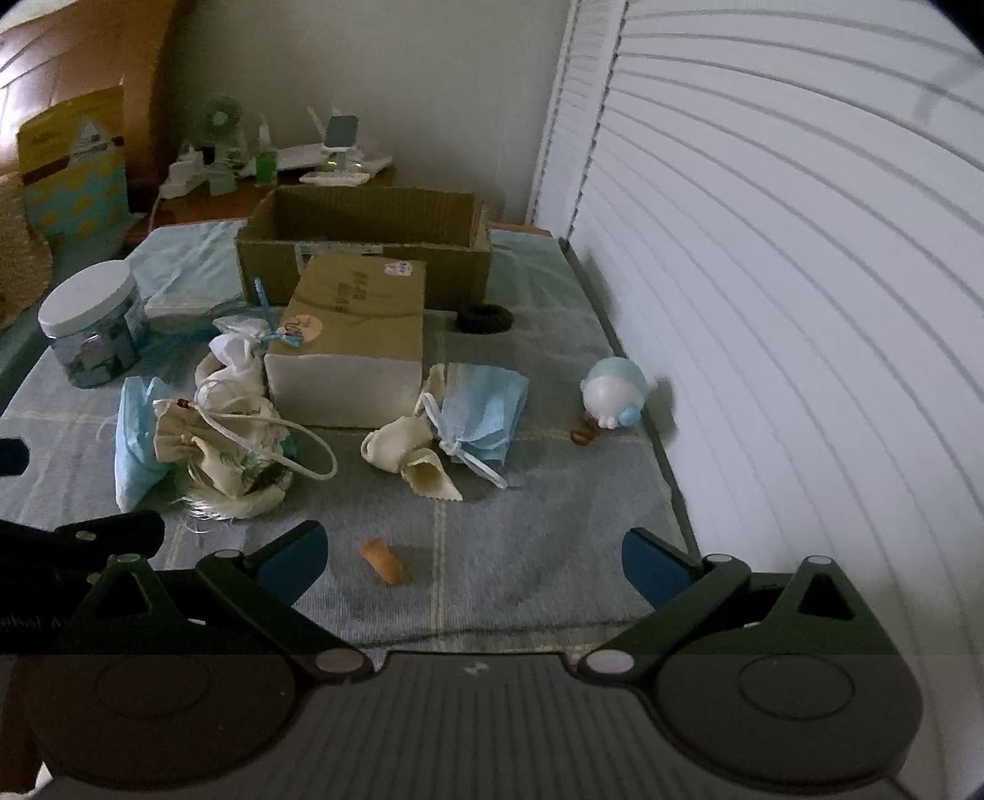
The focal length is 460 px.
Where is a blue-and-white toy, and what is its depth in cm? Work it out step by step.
Pixel: (613, 390)
Endpoints: (608, 357), (622, 427)
Apparent size = √((622 − 608)² + (427 − 357)²) = 71 px
Physical size ≈ 5.0 cm
Distance = focal length × physical size ÷ apparent size = 460 × 5.0 ÷ 71 = 32.4 cm
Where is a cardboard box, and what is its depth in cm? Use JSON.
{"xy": [442, 229], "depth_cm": 46.9}
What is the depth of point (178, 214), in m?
0.661
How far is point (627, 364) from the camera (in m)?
0.309
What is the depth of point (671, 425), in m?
0.322
